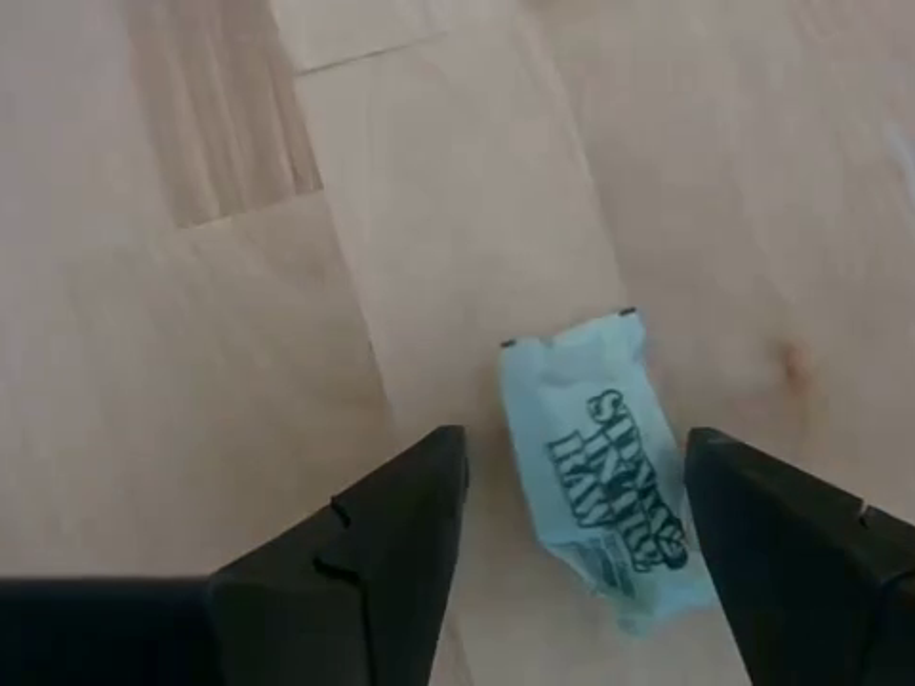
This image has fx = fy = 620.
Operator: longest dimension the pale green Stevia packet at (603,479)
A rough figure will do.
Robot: Approx. 5 cm
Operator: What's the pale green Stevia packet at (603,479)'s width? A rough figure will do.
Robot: Approx. 3 cm
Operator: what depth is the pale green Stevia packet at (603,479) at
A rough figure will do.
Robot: Approx. 10 cm
